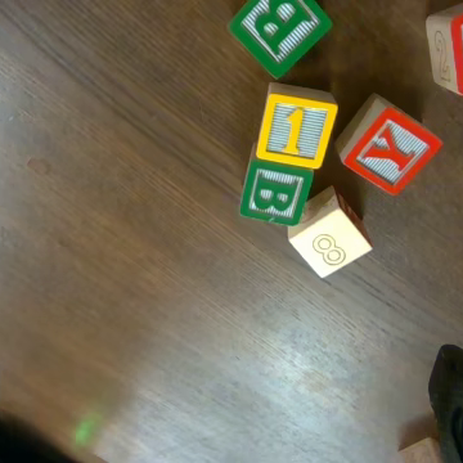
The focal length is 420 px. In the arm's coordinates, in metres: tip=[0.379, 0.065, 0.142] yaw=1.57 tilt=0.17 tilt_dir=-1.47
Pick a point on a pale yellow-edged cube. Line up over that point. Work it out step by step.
Pale yellow-edged cube: at (329, 236)
Where the gripper would land: (240, 188)
Error right in the image ≈ 0.045 m
Error up in the image ≈ -0.022 m
Image right, in the arm's axes = (cos(yaw), sin(yaw)) = (cos(1.57), sin(1.57)) = (0.001, 1.000)
Image up, in the arm's axes = (-sin(yaw), cos(yaw)) = (-1.000, 0.001)
Move = error right × image right + error up × image up = 0.045 × (0.001, 1.000) + (-0.022) × (-1.000, 0.001) = (0.022, 0.045) m
Target = tip + move = (0.379, 0.065) + (0.022, 0.045) = (0.401, 0.110) m
Distance to move = √(0.022² + 0.045²) = 0.050 m
Already lined up (within 0.02 m)? 0.050 ≥ 0.02, so no
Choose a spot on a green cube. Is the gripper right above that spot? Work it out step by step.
Green cube: at (278, 181)
Where the gripper would land: (240, 188)
Error right in the image ≈ 0.017 m
Error up in the image ≈ 0.005 m
Image right, in the arm's axes = (cos(yaw), sin(yaw)) = (cos(1.57), sin(1.57)) = (0.001, 1.000)
Image up, in the arm's axes = (-sin(yaw), cos(yaw)) = (-1.000, 0.001)
Move = error right × image right + error up × image up = 0.017 × (0.001, 1.000) + 0.005 × (-1.000, 0.001) = (-0.005, 0.017) m
Target = tip + move = (0.379, 0.065) + (-0.005, 0.017) = (0.374, 0.082) m
Distance to move = √((-0.005)² + 0.017²) = 0.018 m
Lined up (within 0.02 m)? 0.018 < 0.02, so yes
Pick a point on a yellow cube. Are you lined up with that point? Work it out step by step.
Yellow cube: at (300, 108)
Where the gripper would land: (240, 188)
Error right in the image ≈ 0.024 m
Error up in the image ≈ 0.039 m
Image right, in the arm's axes = (cos(yaw), sin(yaw)) = (cos(1.57), sin(1.57)) = (0.001, 1.000)
Image up, in the arm's axes = (-sin(yaw), cos(yaw)) = (-1.000, 0.001)
Move = error right × image right + error up × image up = 0.024 × (0.001, 1.000) + 0.039 × (-1.000, 0.001) = (-0.039, 0.024) m
Target = tip + move = (0.379, 0.065) + (-0.039, 0.024) = (0.340, 0.089) m
Distance to move = √((-0.039)² + 0.024²) = 0.046 m
Lined up (within 0.02 m)? 0.046 ≥ 0.02, so no
